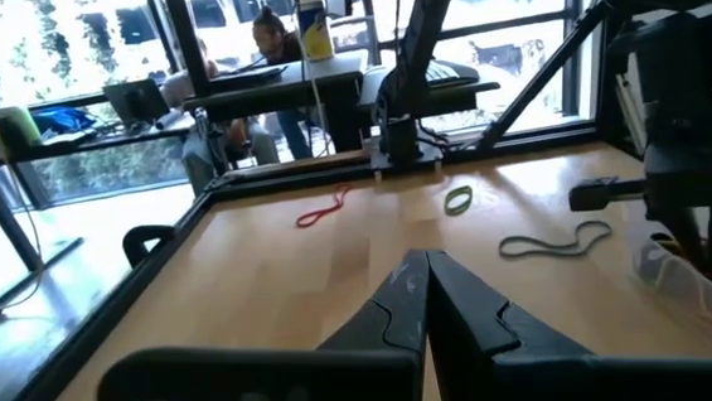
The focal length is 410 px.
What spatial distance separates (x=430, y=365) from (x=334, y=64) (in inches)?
38.25

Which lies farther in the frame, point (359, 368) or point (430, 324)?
point (430, 324)

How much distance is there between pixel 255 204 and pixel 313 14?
821 mm

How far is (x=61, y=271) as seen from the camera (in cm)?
270.2

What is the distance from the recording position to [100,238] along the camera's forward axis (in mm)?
3092

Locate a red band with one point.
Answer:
(328,209)

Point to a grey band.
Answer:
(557,241)

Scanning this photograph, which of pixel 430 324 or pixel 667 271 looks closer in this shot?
pixel 430 324

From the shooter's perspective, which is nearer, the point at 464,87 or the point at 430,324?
the point at 430,324

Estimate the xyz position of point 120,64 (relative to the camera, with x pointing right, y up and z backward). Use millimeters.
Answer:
(-1582, 912, -2801)

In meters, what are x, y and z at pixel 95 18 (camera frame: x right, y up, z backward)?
(-1.675, 1.173, -2.682)

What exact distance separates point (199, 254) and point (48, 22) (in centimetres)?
299.0

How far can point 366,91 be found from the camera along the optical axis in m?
1.08

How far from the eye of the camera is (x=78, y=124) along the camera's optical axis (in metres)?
2.31

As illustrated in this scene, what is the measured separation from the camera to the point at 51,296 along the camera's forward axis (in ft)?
7.94

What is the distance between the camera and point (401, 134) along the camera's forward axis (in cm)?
70.9

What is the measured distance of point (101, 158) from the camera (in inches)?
132.29

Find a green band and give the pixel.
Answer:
[458,198]

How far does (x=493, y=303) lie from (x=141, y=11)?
3.20 meters

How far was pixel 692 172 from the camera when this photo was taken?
25.5 cm
